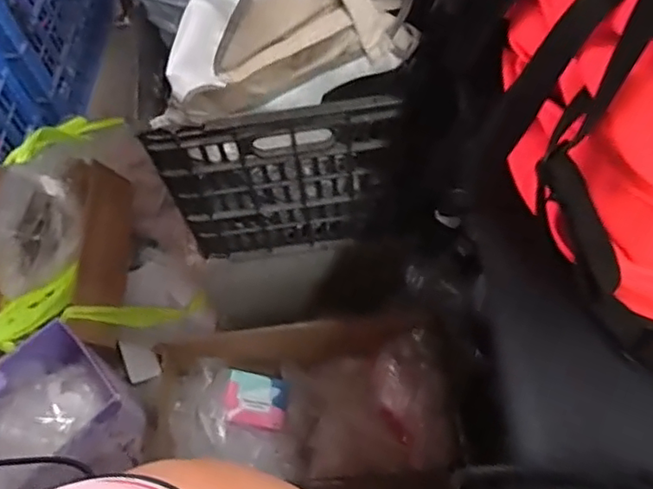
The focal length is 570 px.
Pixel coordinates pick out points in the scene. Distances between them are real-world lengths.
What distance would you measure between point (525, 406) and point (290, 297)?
2.563 feet

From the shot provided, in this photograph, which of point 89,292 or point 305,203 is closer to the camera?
point 305,203

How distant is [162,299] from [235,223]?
24.28 inches

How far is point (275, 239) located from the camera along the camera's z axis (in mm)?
827

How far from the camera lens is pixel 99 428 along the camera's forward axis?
843 mm

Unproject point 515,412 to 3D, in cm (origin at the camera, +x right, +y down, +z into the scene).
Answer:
(13.4, 11.9, 40.3)

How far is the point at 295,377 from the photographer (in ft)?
3.313

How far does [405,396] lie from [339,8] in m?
0.542

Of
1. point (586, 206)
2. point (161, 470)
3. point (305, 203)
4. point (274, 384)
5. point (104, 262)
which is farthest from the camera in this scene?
point (104, 262)

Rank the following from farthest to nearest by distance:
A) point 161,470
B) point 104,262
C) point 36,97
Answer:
point 36,97, point 104,262, point 161,470

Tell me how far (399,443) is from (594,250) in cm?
57.3

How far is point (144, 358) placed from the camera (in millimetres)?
1165

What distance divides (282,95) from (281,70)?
0.124 feet

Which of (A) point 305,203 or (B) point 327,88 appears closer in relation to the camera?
(B) point 327,88

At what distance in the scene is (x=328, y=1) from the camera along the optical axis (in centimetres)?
66.1

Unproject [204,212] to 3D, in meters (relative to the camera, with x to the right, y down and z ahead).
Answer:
(-0.156, -0.041, 0.732)

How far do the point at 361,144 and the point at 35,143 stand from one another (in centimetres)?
84.0

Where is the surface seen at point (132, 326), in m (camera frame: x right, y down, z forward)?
(-0.380, 0.160, 1.117)

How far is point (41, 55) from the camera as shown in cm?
139.8

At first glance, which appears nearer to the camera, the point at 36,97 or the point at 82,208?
the point at 82,208

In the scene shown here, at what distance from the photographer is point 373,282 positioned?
113.6 centimetres

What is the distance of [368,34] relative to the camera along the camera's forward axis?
0.640 m

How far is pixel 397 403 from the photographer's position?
850 millimetres
